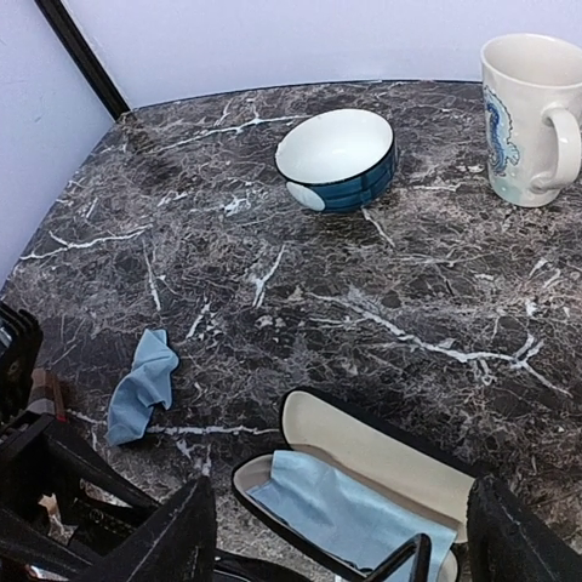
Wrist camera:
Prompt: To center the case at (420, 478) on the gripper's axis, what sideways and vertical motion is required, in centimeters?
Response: 4.9 cm right, 12.1 cm down.

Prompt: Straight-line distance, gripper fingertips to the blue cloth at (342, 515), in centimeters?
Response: 16.9 cm.

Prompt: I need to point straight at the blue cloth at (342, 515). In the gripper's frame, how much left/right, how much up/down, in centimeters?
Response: 0.1 cm right, 14.2 cm down.

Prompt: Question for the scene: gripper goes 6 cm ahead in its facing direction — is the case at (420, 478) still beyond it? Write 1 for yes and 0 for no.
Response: 1

